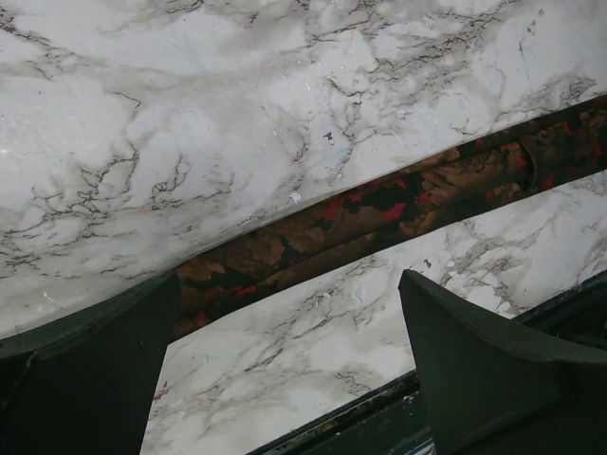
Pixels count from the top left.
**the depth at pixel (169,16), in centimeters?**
20.0 cm.

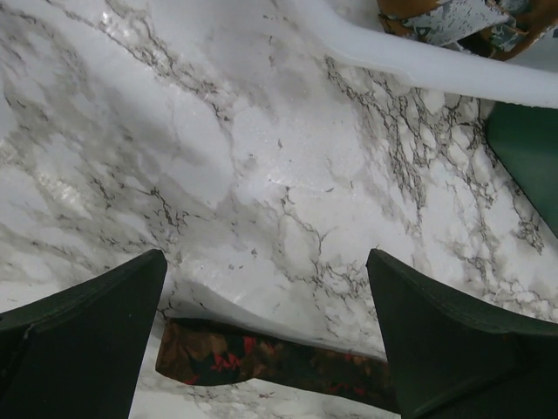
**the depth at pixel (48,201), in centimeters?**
19.8 cm.

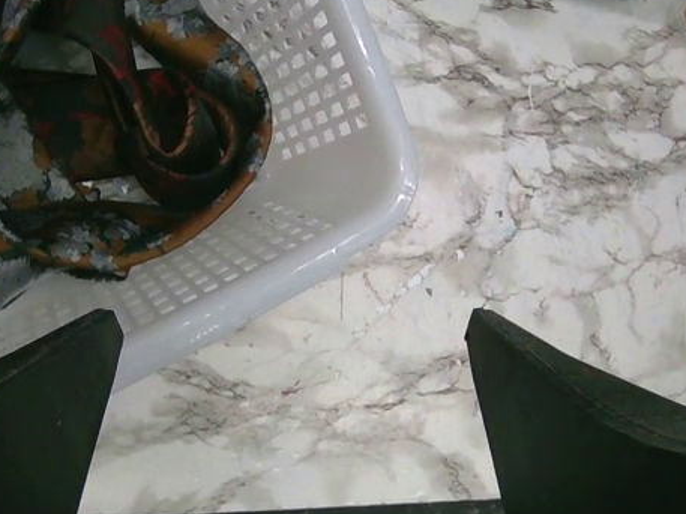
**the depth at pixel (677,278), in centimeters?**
52.2 cm.

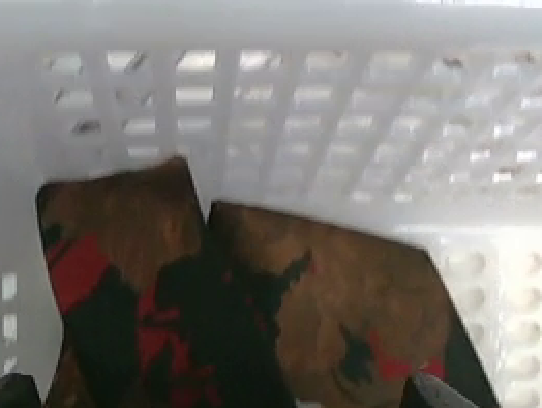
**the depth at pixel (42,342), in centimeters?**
18.6 cm.

